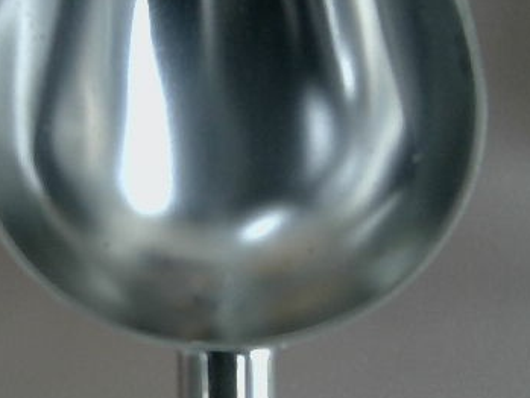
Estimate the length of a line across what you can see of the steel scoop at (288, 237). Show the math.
Physical size: about 9.8 cm
Edge pixels: (5, 237), (442, 237)
Apparent size = 442 - 5 = 437 px
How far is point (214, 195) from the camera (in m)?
0.126
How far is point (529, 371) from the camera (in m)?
0.363
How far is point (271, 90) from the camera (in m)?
0.131
